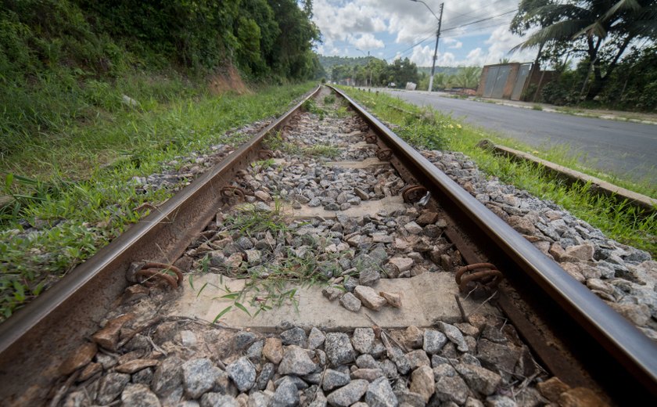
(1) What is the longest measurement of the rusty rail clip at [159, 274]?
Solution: 11.7 centimetres.
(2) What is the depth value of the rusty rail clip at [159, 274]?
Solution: 87.8 centimetres.
